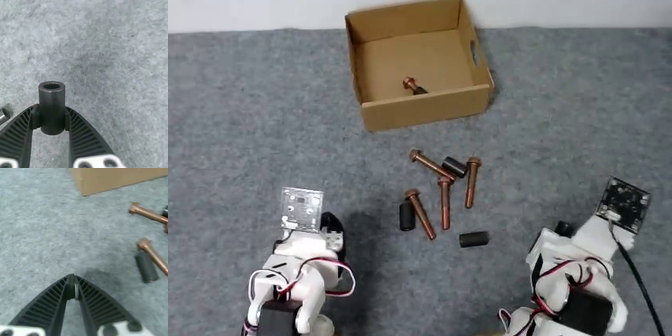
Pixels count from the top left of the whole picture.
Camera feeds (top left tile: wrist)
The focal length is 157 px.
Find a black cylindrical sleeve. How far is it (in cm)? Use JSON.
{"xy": [51, 99], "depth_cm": 11.0}
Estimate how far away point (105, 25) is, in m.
0.226
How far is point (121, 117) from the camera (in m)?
0.204
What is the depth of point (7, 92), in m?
0.222
